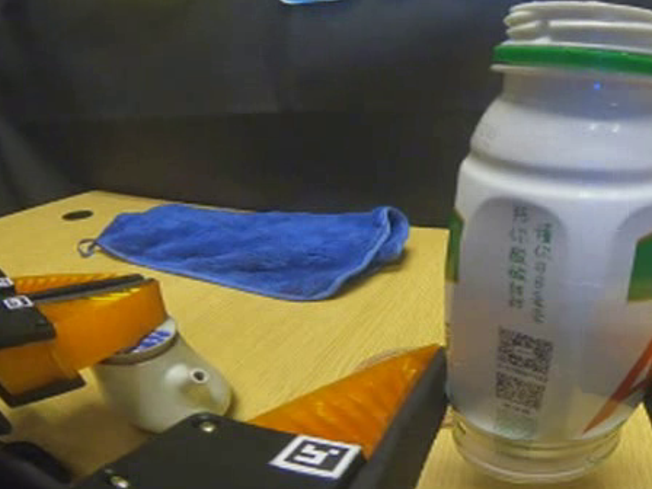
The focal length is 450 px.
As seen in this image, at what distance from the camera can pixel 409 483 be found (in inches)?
4.02

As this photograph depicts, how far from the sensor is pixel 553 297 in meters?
0.08

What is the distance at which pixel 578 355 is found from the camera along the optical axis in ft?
0.28

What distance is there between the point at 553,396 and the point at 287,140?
589 mm

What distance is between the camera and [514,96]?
0.08 metres

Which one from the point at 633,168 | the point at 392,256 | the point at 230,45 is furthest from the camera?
the point at 230,45

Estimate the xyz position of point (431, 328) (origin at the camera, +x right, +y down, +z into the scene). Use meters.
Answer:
(0.077, 0.072, 0.322)

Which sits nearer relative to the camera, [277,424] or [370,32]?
[277,424]

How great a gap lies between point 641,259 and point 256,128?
2.073 ft

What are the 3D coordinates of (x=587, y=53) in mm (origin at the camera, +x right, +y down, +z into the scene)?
(47, -42, 65)

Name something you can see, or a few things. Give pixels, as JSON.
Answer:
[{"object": "white uncapped water bottle", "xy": [569, 261]}, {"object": "white teapot", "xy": [163, 383]}]

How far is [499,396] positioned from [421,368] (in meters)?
0.03

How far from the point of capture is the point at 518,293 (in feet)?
0.29

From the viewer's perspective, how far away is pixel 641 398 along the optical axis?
0.10m

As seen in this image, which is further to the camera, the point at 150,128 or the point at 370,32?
the point at 150,128

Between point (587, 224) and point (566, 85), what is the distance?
0.03 meters

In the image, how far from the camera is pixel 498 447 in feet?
0.39

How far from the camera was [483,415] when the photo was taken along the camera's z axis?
0.373 ft
